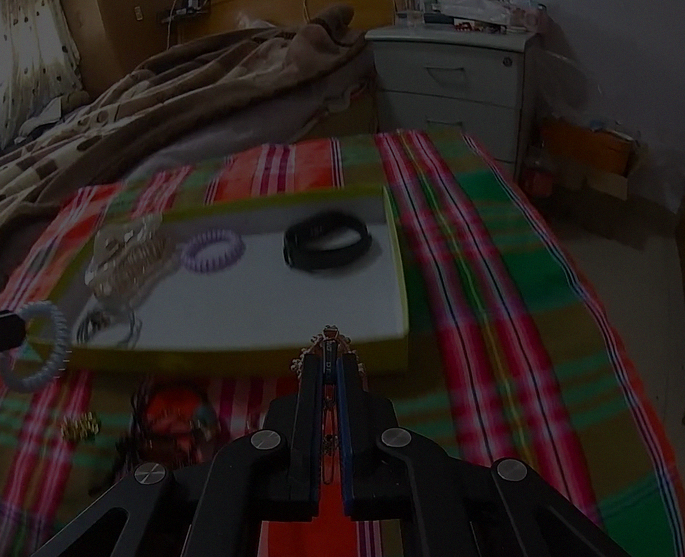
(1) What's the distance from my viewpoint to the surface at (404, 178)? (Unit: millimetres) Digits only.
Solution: 346
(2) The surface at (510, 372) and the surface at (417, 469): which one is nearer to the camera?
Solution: surface at (417, 469)
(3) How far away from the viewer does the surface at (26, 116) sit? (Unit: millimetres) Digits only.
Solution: 1603
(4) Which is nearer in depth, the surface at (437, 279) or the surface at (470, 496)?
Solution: surface at (470, 496)
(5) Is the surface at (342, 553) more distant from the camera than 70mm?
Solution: yes
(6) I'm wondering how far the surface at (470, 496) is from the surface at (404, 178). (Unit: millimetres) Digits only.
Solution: 319
